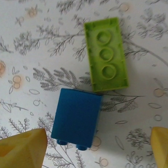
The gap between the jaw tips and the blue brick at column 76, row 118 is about 2cm.
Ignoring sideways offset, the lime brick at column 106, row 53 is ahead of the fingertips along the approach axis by 6cm.
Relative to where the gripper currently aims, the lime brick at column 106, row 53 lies 1cm right and 4cm up.
